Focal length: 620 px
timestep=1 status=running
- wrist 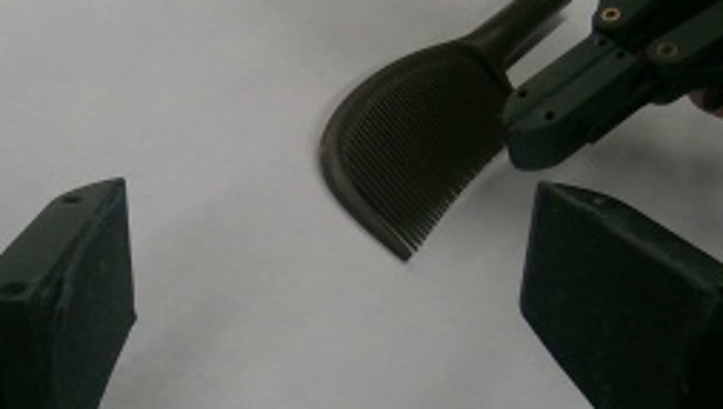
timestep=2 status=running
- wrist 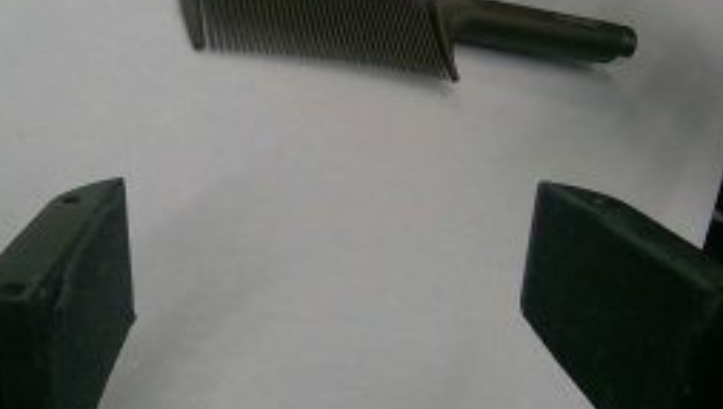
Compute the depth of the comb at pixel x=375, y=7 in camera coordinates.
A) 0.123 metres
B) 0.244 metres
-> B)
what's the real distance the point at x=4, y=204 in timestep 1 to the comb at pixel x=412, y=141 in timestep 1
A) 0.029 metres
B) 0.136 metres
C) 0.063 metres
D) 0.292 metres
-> B)
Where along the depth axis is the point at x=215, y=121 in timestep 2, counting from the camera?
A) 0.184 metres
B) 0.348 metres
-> A)
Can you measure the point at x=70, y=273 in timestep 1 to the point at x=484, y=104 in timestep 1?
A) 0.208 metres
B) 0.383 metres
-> A)
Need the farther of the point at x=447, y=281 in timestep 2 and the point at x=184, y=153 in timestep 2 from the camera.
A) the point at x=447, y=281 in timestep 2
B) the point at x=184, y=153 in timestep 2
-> A)
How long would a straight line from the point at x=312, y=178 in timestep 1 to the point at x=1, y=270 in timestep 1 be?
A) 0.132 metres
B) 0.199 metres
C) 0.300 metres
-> A)
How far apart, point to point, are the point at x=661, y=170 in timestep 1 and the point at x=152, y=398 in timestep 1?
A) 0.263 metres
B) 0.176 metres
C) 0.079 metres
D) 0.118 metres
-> A)
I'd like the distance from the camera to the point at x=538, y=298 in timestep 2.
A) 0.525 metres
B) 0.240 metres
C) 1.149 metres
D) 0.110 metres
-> D)
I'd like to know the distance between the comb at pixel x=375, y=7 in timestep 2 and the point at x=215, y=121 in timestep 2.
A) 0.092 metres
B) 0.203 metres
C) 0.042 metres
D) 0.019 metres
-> A)
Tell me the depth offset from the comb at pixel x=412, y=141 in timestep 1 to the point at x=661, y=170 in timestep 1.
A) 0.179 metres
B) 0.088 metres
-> B)
